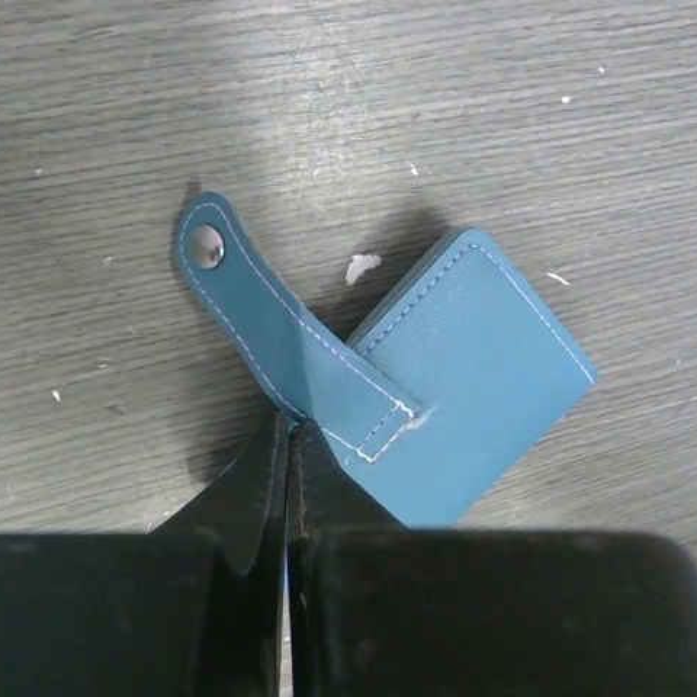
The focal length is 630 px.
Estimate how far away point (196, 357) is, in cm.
16.1
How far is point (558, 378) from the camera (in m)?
0.17
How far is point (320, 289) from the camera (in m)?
0.16
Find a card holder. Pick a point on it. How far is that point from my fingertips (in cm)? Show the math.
Where the fingertips would meet: at (286, 432), depth ~ 14.9 cm
Card holder: at (474, 356), depth ~ 15.8 cm
Forward = object depth - fingertip depth = 15.8 - 14.9 = 0.9 cm
Right of the fingertips ~ 4.7 cm
Down from the fingertips ~ -1.8 cm
Straight-line distance = sqrt(forward**2 + right**2 + down**2) = sqrt(0.9**2 + 4.7**2 + (-1.8)**2) = 5.1 cm
